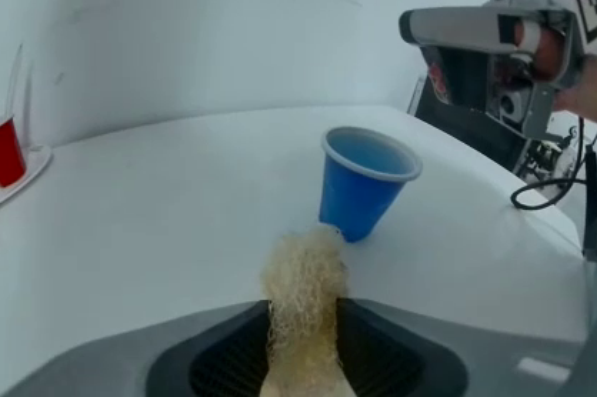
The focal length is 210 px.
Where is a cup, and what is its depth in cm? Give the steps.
Position in the image: (364, 182)
Edges: (323, 150), (389, 205)
Size in the image = sqrt((389 - 323)**2 + (205 - 150)**2) = 86 px
Real size ~ 6.1 cm
Distance = focal length * real size / size in the image = 210 * 6.1 / 86 = 14.9 cm
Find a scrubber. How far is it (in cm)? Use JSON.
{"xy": [303, 292], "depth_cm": 10.1}
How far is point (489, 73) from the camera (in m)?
0.144
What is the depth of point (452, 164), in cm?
36.9
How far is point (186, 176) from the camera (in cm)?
22.3
